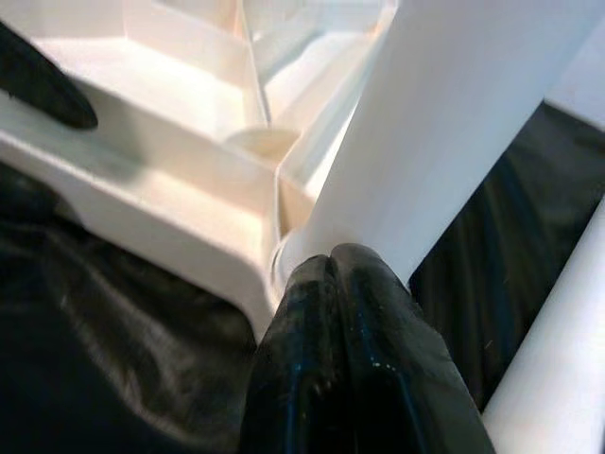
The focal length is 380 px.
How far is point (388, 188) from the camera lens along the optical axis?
0.290 feet

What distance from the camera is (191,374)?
0.147m

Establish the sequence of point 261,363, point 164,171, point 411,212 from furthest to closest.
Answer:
point 164,171 > point 411,212 > point 261,363

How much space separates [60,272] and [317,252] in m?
0.122

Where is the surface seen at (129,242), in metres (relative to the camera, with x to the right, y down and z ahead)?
(-0.076, 0.009, 0.168)

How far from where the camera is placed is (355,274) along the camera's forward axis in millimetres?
74

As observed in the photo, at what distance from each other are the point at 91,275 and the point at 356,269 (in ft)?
0.448

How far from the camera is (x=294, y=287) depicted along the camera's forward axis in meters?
0.075

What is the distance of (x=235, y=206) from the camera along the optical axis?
7.28 inches

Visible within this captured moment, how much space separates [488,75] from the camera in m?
0.073

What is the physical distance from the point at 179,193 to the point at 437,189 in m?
0.129

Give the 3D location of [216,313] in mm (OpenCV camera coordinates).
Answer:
(-38, 40, 168)

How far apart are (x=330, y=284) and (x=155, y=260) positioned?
0.393 ft

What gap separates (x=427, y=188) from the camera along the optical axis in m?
0.090

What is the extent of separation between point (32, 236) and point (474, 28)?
180mm

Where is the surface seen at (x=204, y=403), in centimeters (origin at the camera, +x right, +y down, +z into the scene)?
(-3.7, 6.7, 14.2)

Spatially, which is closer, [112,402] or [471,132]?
[471,132]

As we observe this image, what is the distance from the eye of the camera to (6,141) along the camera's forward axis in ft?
0.512

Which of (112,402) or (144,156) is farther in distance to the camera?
(144,156)

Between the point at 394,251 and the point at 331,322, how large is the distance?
0.145ft

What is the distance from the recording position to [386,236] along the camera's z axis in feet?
0.324

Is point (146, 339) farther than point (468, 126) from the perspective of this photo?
Yes

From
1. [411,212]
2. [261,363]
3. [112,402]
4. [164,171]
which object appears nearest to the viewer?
[261,363]
